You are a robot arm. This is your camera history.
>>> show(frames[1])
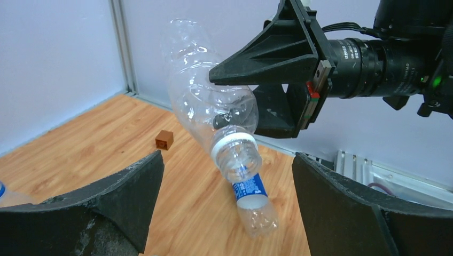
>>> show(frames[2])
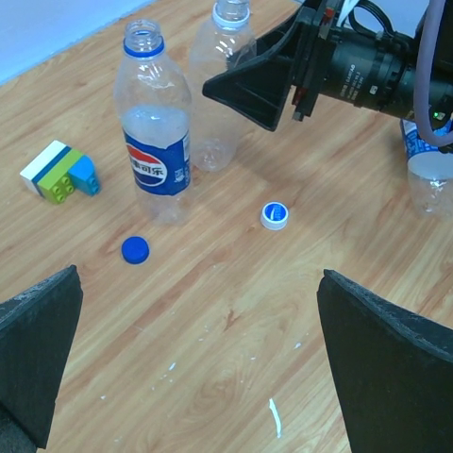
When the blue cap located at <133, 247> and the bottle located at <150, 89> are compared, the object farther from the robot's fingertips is the blue cap.
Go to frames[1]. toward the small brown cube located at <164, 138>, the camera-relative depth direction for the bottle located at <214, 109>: farther
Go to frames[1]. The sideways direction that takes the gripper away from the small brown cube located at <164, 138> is right.
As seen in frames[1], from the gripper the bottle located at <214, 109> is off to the left.
